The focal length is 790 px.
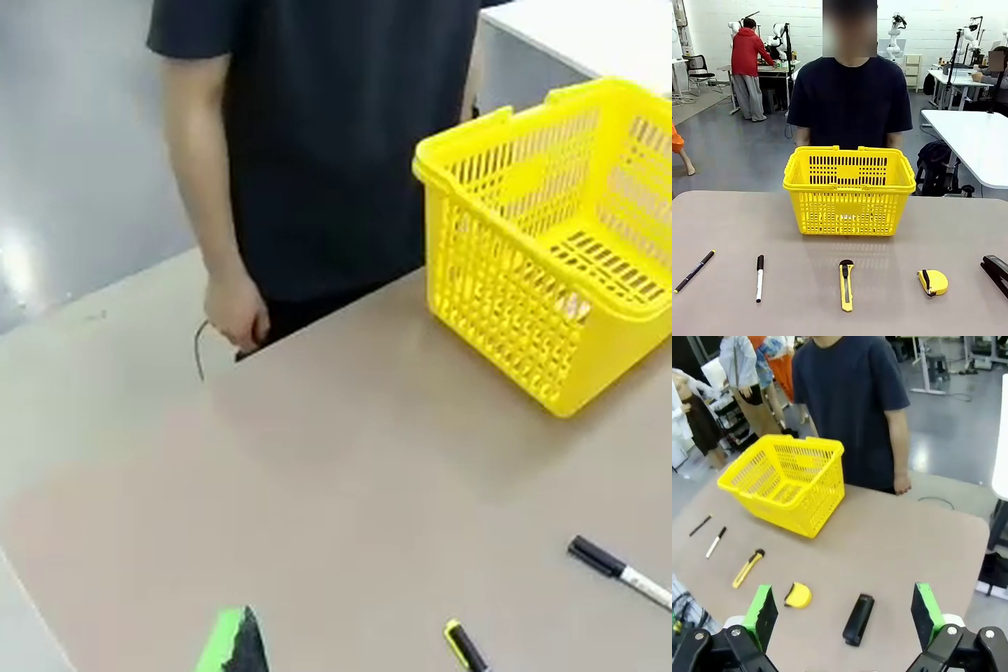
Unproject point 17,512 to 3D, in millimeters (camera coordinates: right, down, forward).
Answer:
(-268, 143, 610)

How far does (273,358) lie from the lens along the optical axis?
745mm

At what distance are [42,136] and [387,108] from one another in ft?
6.831

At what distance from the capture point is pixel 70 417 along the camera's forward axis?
1773mm

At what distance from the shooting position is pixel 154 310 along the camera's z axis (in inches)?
79.71

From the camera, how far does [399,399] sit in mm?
723

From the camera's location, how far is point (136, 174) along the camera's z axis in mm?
2463

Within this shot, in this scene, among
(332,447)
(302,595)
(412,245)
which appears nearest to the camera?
(302,595)

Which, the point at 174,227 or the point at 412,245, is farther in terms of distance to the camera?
the point at 174,227

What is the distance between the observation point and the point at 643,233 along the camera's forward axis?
2.858ft

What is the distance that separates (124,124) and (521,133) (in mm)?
2200

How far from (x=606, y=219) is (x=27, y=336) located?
153.1 cm

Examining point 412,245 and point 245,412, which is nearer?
point 245,412

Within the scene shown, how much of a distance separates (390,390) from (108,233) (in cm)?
172.1

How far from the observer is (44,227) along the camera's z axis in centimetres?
224.5

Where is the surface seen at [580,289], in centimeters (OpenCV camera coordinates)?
(18.3, -3.6, 57.3)

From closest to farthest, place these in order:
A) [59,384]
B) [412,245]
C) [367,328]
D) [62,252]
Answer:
[367,328], [412,245], [59,384], [62,252]

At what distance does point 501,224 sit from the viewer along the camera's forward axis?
608mm

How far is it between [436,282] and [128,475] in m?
0.330

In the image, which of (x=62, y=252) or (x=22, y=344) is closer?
(x=22, y=344)

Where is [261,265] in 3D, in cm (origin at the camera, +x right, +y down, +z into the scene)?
(-9.5, -8.9, 98.7)

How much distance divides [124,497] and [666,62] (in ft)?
4.260

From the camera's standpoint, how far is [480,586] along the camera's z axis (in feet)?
1.956
